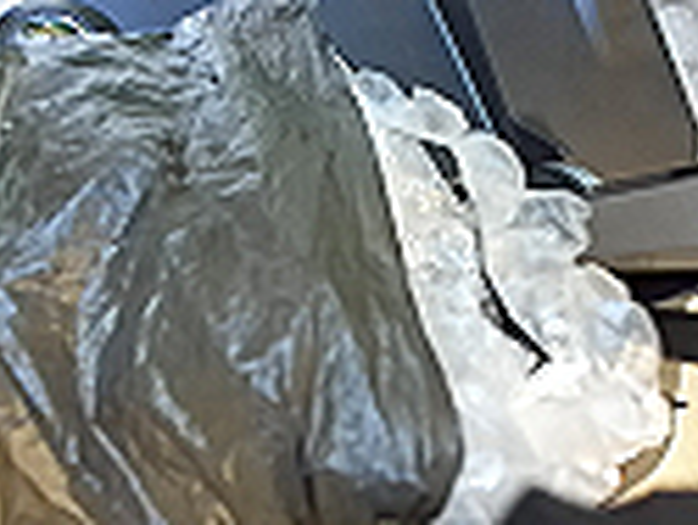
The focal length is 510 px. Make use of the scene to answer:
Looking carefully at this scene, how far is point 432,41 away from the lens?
49.3cm

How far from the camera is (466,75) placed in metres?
0.490

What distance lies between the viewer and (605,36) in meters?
0.518

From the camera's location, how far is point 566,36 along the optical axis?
508 millimetres

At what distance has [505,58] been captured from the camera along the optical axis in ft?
1.558

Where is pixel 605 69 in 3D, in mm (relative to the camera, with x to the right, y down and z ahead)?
(266, -200, 514)

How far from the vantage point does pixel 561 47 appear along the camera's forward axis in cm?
50.3

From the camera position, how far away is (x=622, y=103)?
51.6 centimetres

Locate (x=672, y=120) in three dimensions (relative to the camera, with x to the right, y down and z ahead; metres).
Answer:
(0.348, -0.153, 0.531)

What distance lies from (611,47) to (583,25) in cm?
3.8

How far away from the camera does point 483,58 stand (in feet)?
1.554
